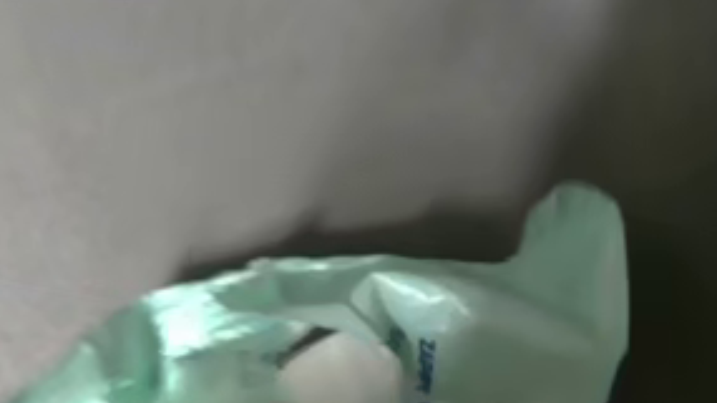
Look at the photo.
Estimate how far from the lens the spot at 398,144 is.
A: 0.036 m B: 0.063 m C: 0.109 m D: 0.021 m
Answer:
C
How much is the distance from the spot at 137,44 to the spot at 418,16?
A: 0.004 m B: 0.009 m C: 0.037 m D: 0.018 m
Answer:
C
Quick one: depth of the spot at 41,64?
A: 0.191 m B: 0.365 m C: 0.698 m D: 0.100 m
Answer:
D
